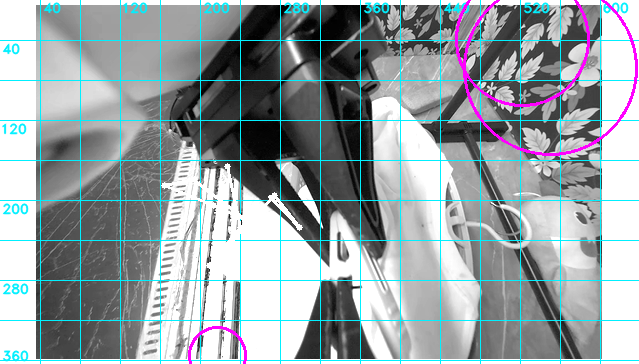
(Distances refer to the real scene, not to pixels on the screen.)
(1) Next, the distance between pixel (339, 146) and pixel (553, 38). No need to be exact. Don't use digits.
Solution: Seventy-two centimetres.
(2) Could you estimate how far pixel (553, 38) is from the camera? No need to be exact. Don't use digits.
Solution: Forty-six centimetres.
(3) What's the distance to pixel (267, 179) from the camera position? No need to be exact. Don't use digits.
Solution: Nine centimetres.
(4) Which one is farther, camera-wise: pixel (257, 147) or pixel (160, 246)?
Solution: Pixel (160, 246).
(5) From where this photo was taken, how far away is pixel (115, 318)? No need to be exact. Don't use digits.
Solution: Thirty-one centimetres.
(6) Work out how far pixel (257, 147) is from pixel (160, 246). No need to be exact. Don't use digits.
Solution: Forty-one centimetres.
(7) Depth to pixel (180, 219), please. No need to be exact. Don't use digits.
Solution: Thirty-nine centimetres.
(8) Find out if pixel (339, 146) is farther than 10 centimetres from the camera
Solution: No.
